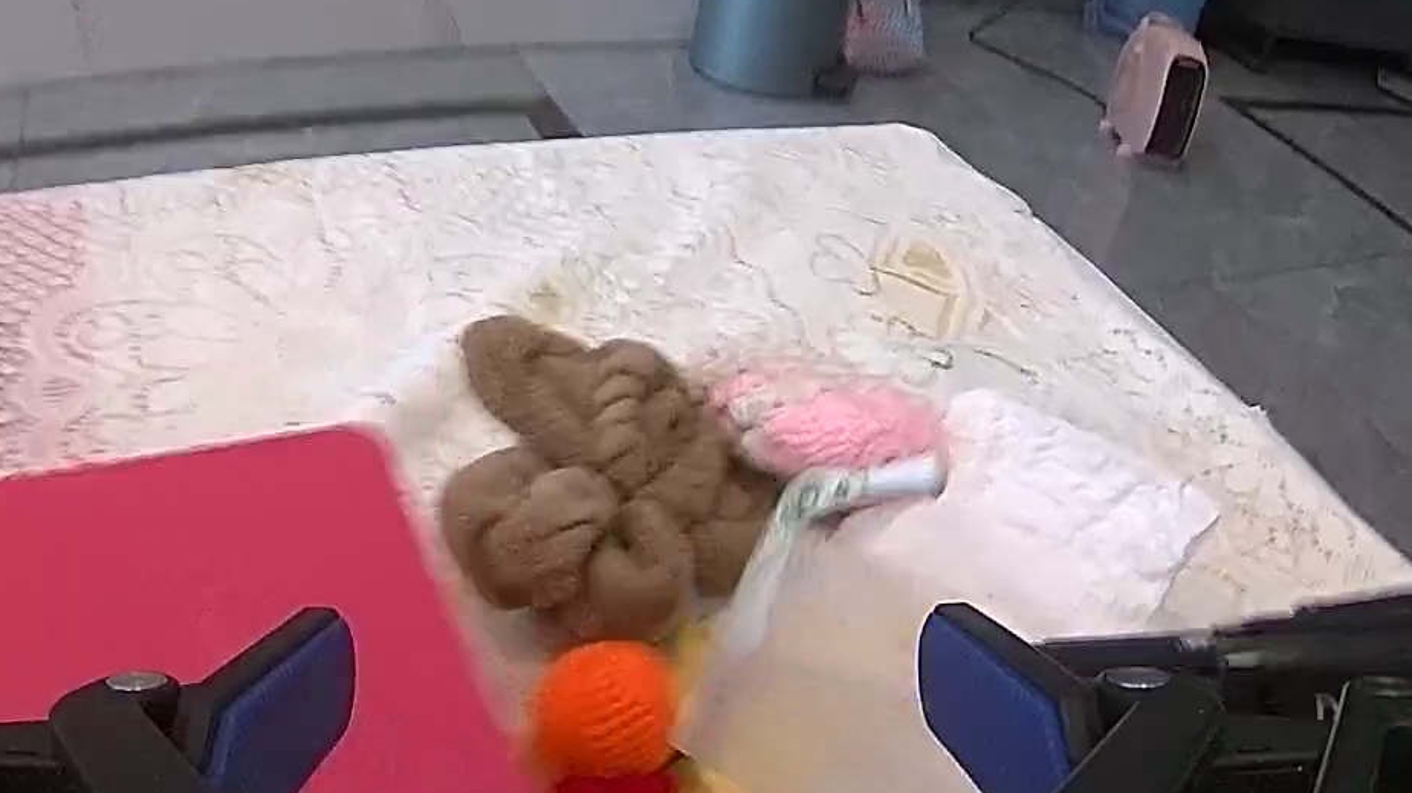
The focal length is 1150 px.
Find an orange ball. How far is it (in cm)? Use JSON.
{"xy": [608, 702], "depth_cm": 30.3}
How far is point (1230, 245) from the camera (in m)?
1.651
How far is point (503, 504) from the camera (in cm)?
34.0
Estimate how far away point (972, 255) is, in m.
0.620
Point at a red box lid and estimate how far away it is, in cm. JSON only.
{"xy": [22, 590], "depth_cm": 20.5}
